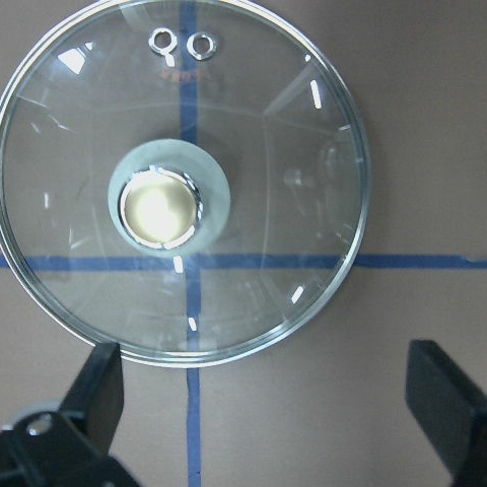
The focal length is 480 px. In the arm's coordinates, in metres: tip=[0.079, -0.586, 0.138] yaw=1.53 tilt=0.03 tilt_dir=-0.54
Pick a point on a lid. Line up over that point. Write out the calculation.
Lid: pixel (179, 169)
Where the gripper would land: (256, 245)
Error right in the image ≈ -0.040 m
Error up in the image ≈ 0.054 m
Image right, in the arm's axes = (cos(yaw), sin(yaw)) = (cos(1.53), sin(1.53)) = (0.041, 0.999)
Image up, in the arm's axes = (-sin(yaw), cos(yaw)) = (-0.999, 0.041)
Move = error right × image right + error up × image up = -0.040 × (0.041, 0.999) + 0.054 × (-0.999, 0.041) = (-0.056, -0.038) m
Target = tip + move = (0.079, -0.586) + (-0.056, -0.038) = (0.023, -0.624) m
Distance to move = √((-0.056)² + (-0.038)²) = 0.068 m
Lined up already (within 0.02 m)? 0.068 ≥ 0.02, so no
